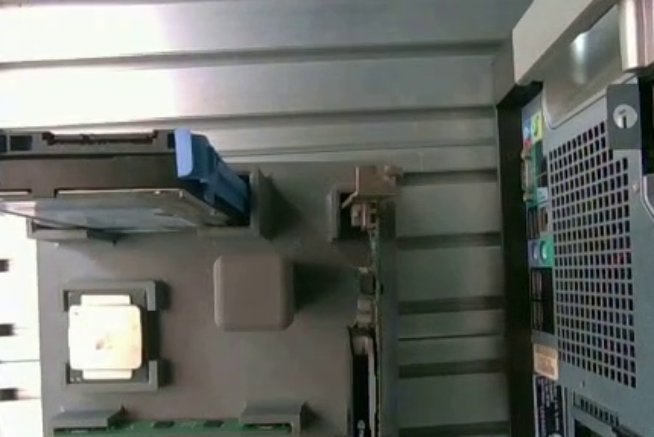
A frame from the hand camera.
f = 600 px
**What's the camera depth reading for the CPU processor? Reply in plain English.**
The CPU processor sits 13.7 inches from the camera.

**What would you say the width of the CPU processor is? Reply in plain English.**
The breadth of the CPU processor is about 2.0 inches.

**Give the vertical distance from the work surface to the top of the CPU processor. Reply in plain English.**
The top of the CPU processor is 1.0 inches above the work surface.

